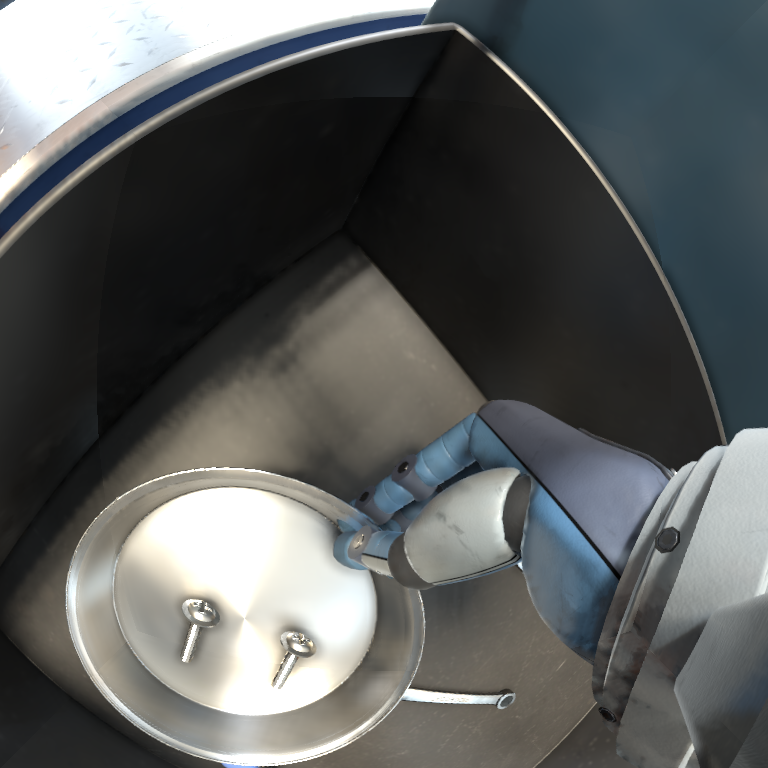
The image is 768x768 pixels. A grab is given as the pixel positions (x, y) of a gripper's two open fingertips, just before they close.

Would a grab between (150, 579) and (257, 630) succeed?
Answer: Yes

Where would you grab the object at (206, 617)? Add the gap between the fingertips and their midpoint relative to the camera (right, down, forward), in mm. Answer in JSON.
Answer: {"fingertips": [[198, 630], [212, 578]], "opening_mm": 29, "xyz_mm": [-77, 96, 125]}

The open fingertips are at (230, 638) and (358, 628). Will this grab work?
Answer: Yes

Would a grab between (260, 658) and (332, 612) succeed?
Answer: No

